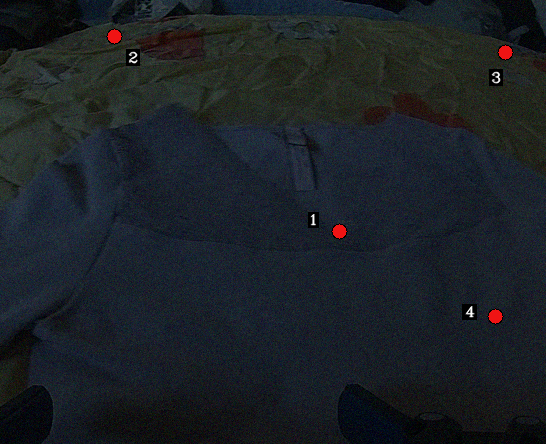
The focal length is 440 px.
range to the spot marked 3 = 0.603 meters
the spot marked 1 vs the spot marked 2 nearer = the spot marked 1
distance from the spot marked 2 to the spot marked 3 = 0.597 meters
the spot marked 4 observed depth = 0.200 meters
